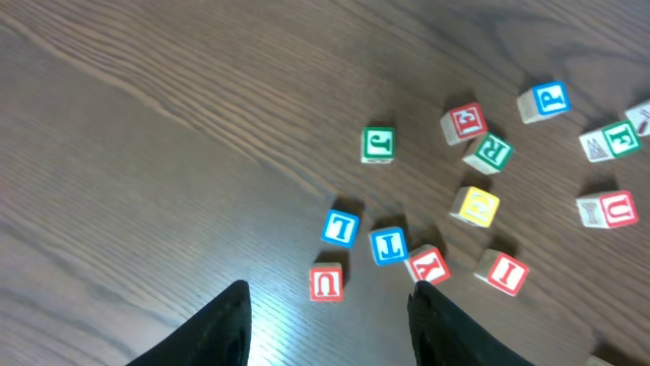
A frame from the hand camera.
How much should the hand move up or down, in its own frame, to line up with the cube @ (542, 103)? (Unit: centimeters) Use signs: + is down. -0.3
how far from the blue block @ (341, 223) are the gripper tips right now
(Unit: centimeters) 21.6
In image terms, is the cube @ (542, 103) left of the end effector? Answer yes or no. No
